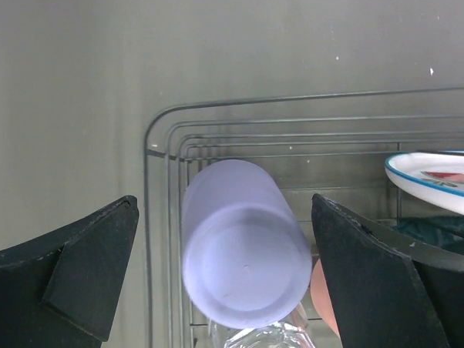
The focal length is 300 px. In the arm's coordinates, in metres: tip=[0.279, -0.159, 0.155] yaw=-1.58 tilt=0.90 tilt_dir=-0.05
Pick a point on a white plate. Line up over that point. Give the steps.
White plate: at (435, 175)
Where the gripper would land: (223, 202)
Offset right in the picture ≈ 0.172 m
Offset up in the picture ≈ 0.011 m
Picture right, in the arm's axes = (cos(yaw), sin(yaw)) = (cos(-1.58), sin(-1.58)) = (-0.009, -1.000)
Picture up, in the arm's axes = (-sin(yaw), cos(yaw)) = (1.000, -0.009)
Move = offset right * picture right + offset up * picture up = 0.172 * (-0.009, -1.000) + 0.011 * (1.000, -0.009) = (0.009, -0.172) m
Goal = tip + move = (0.279, -0.159) + (0.009, -0.172) = (0.288, -0.331) m
Distance to move = sqrt(0.009^2 + (-0.172)^2) = 0.172 m
Lined up before the move (within 0.02 m)? 0.172 >= 0.02, so no
